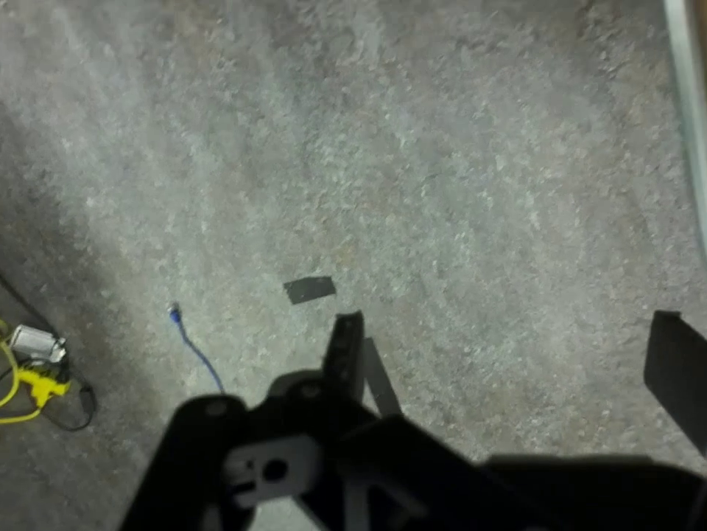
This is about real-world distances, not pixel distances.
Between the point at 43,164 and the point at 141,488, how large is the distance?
117.5 centimetres

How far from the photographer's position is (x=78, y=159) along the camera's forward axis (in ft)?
3.536

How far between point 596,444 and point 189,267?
3.074 ft

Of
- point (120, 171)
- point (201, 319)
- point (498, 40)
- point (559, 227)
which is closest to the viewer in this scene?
point (498, 40)

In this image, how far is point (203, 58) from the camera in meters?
0.938

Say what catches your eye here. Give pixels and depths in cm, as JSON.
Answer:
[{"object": "slim silver bar handle", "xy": [701, 161], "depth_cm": 13.1}]

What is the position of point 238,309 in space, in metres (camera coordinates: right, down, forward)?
(-0.238, 0.092, 1.155)

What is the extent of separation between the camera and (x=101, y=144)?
3.449ft

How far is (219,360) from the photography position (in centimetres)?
122.7

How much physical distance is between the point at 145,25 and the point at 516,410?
1004 millimetres

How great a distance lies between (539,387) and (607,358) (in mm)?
147

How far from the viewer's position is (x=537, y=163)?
0.883 m

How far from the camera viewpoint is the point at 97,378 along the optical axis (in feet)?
4.355

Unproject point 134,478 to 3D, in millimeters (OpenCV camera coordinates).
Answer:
(-566, 554, 1462)

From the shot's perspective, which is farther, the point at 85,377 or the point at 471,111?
the point at 85,377

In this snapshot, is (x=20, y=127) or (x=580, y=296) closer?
(x=580, y=296)

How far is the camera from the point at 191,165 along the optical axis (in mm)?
1032

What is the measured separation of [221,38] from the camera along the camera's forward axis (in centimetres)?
91.7
